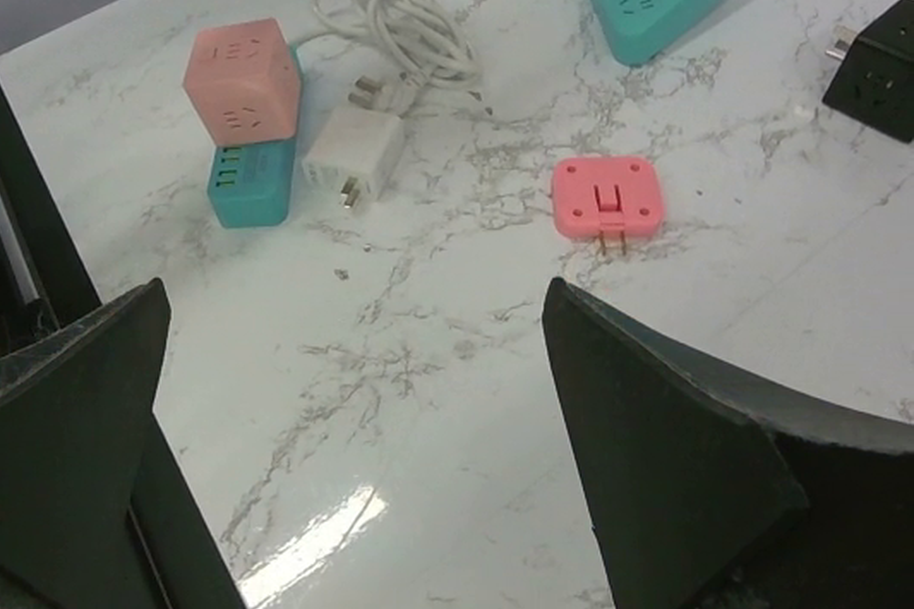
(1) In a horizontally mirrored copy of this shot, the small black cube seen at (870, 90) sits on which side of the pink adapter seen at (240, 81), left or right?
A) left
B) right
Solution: A)
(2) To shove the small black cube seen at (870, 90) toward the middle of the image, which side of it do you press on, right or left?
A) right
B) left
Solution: A)
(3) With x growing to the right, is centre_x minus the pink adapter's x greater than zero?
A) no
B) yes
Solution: B)
